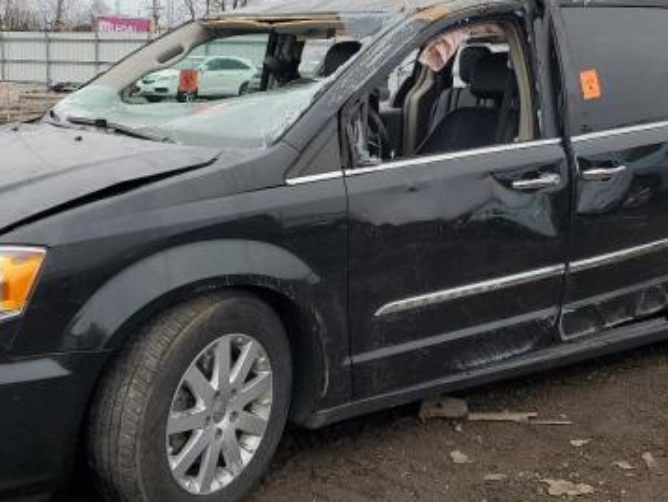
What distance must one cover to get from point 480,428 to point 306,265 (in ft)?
4.25

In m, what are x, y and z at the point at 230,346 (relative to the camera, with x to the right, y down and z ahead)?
(-0.33, 0.30, 3.13)

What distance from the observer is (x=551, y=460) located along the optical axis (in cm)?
388

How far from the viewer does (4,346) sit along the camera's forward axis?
8.96ft

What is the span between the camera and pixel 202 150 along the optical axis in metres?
3.36

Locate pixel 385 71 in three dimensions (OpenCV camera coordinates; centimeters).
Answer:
(19, -65, 365)

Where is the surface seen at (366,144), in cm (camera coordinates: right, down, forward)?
(12, -39, 363)

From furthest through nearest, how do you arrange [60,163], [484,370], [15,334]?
[484,370], [60,163], [15,334]

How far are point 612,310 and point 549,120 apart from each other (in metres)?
0.95

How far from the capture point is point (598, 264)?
14.1 ft

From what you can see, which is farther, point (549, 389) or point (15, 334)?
point (549, 389)

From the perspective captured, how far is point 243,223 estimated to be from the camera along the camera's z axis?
10.4ft

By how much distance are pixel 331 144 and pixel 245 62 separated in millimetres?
998

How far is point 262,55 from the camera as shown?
4.39 metres

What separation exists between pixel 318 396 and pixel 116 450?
31.3 inches

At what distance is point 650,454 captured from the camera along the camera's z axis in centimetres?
399

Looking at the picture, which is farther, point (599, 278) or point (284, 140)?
point (599, 278)

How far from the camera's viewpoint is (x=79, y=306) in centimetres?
283

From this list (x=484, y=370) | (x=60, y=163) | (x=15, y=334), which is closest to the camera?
(x=15, y=334)

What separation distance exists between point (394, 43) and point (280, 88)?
0.45 m

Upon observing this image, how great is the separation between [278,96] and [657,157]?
1.83m

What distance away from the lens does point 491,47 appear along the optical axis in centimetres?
426

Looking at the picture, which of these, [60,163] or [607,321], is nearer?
[60,163]
